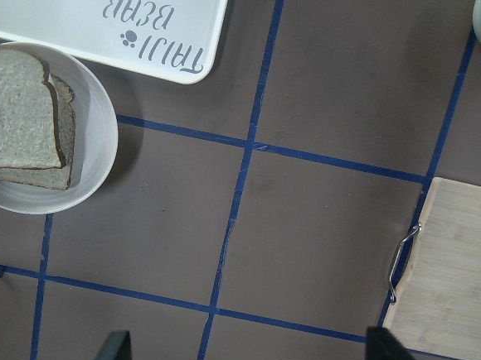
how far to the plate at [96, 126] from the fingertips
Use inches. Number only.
15.4
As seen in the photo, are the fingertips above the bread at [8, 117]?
no
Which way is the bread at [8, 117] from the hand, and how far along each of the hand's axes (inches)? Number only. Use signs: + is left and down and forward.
[+9.6, -4.6, +10.9]
